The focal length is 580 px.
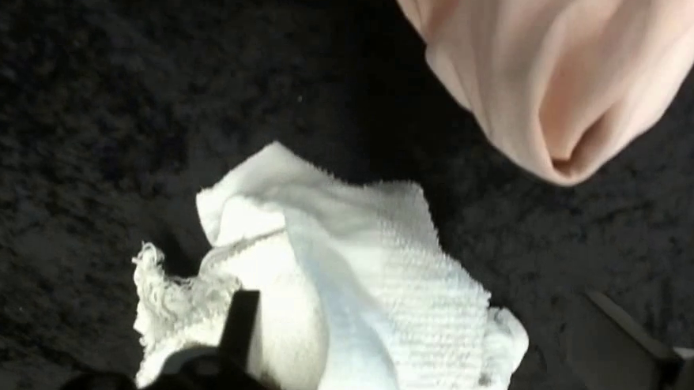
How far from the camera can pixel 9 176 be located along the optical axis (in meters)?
0.344

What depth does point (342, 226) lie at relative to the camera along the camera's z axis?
0.300 metres

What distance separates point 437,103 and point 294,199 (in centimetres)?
9.9

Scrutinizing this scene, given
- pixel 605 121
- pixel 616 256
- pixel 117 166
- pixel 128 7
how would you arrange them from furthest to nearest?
pixel 616 256
pixel 117 166
pixel 128 7
pixel 605 121

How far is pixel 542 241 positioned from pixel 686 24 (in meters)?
0.153

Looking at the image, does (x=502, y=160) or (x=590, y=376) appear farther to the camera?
(x=502, y=160)

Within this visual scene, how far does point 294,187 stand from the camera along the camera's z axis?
1.062ft

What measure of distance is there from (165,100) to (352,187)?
11.9 cm

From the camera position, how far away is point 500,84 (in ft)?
0.845

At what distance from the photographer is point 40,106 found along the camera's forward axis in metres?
0.331

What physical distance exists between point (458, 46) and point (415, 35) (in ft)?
0.151

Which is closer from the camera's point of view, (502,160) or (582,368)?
(582,368)

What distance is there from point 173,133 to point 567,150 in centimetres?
21.4

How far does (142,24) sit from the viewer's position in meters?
0.319

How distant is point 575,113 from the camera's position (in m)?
0.245

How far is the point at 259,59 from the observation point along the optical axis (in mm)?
327

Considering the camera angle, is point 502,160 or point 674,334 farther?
point 674,334

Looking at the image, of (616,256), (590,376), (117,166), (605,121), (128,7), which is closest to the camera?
(590,376)

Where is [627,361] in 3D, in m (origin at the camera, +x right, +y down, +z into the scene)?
(0.064, 0.038, 0.135)

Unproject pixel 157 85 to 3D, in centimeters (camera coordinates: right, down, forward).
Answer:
(-10.9, -6.3, 33.0)

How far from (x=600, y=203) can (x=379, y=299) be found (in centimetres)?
15.8

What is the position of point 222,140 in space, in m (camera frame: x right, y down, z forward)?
(-0.074, -0.032, 0.341)

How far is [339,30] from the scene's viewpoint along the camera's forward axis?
32.3cm
